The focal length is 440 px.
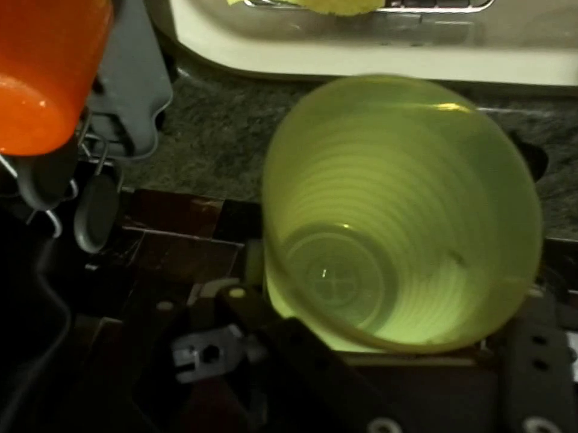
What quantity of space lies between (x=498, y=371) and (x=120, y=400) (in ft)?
0.25

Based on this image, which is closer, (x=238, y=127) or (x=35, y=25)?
(x=35, y=25)

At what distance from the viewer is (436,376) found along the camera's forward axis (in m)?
0.09

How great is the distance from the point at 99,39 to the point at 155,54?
6.7 cm

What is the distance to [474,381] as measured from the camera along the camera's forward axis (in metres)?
0.09

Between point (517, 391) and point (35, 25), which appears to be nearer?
point (517, 391)

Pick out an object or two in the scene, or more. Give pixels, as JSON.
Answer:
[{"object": "cup", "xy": [405, 180]}]

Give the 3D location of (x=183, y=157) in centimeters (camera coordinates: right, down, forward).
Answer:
(-9.8, -5.5, 40.5)

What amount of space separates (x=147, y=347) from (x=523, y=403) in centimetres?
7.4

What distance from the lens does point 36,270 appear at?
0.33 m

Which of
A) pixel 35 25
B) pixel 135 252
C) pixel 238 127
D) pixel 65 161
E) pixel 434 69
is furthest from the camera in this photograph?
pixel 135 252

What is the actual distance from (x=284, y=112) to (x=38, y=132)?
18.3 cm

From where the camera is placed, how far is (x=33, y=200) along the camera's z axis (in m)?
0.23

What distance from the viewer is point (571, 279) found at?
38.1 centimetres

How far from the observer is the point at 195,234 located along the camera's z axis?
17.04 inches

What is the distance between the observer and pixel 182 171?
423 mm

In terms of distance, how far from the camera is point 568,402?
7.7cm

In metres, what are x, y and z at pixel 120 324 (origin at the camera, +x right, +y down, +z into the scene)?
(-0.150, 0.096, 0.386)
